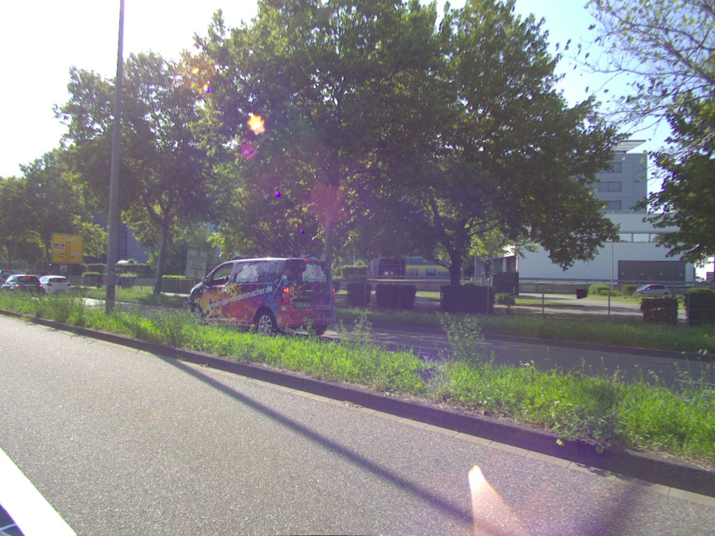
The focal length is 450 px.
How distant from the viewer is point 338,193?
64.9ft

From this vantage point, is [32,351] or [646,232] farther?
[646,232]

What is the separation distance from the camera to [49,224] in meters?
42.5

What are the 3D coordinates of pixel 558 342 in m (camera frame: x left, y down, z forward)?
(-4.85, 1.77, 11.20)

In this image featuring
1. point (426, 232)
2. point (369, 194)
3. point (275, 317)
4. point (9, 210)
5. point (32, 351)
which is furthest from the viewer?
point (9, 210)

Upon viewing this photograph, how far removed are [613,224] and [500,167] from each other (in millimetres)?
6272

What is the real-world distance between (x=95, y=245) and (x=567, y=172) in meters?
46.2

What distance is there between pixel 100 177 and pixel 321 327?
64.2 feet

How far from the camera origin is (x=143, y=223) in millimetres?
32032

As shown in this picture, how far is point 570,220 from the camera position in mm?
21821

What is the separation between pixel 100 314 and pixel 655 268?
72.8 m

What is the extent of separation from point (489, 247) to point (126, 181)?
26730 mm

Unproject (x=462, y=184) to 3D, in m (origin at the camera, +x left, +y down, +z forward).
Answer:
(-4.32, -3.38, 18.89)

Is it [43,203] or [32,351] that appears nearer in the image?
[32,351]

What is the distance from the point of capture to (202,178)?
83.3 feet

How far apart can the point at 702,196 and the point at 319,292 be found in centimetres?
1862

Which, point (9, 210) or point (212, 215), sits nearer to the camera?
point (212, 215)

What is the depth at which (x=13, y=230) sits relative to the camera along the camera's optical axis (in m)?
39.8

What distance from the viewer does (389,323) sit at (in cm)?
1448

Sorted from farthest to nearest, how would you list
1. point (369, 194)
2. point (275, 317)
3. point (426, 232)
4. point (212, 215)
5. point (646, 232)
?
1. point (646, 232)
2. point (212, 215)
3. point (426, 232)
4. point (369, 194)
5. point (275, 317)

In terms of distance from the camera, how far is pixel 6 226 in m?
40.0

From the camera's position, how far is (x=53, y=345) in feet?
28.5

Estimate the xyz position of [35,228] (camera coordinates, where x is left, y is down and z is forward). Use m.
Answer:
(30.98, -3.71, 40.88)
